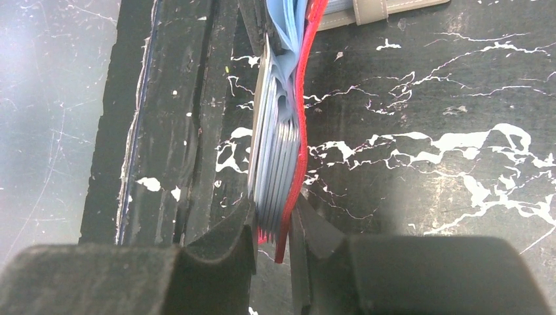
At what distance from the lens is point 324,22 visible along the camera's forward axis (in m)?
0.216

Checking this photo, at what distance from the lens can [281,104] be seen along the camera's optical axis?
0.320 ft

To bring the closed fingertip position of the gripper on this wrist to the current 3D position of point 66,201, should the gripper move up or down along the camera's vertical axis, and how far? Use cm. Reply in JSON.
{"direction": "down", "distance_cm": 2.6}

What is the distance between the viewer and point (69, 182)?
0.311m

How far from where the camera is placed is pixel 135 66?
29.5 centimetres

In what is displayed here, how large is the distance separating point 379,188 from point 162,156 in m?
0.198

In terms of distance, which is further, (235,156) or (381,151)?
(235,156)

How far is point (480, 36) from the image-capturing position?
18.3cm

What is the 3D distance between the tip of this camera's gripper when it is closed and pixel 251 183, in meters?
0.038

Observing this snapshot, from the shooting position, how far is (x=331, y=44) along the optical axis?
220 millimetres

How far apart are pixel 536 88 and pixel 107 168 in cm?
35.6

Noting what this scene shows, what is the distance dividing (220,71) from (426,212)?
0.202m

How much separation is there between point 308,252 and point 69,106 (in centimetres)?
37.1

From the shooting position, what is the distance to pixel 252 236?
0.279ft

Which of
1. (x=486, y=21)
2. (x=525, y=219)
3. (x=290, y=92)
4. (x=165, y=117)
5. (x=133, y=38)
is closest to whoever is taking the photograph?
(x=290, y=92)

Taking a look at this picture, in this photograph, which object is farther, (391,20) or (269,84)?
(391,20)

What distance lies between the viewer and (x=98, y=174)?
0.968 ft

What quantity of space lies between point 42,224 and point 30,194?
0.044 m

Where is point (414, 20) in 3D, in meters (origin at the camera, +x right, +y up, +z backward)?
(0.096, 0.099, -0.199)

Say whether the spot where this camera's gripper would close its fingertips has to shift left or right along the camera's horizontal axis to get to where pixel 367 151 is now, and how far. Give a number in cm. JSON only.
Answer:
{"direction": "right", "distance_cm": 6.4}

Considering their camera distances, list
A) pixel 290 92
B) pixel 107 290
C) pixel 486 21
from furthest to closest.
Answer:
1. pixel 486 21
2. pixel 290 92
3. pixel 107 290

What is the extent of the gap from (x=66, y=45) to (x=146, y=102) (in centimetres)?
16.4

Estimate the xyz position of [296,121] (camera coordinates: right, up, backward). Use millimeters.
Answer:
(6, 13, -97)

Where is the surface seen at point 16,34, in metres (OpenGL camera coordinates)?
(-0.364, 0.175, -0.392)

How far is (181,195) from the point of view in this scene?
0.259 metres

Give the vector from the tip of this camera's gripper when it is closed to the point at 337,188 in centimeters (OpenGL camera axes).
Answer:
(4.4, -0.1, -5.5)
